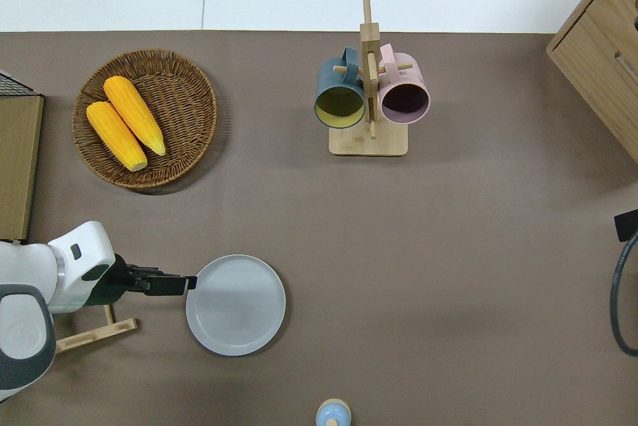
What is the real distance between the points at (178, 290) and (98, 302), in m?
0.101
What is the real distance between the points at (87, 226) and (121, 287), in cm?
10.5
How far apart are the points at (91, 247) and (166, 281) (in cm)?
12.3
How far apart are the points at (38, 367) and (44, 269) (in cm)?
11.6
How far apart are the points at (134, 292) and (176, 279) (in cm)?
6.3
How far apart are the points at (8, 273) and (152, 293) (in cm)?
17.3
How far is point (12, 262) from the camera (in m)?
0.490
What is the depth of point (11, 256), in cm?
49.3
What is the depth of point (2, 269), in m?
0.478
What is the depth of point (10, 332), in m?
0.447
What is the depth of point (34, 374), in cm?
46.1
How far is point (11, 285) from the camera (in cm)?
47.8
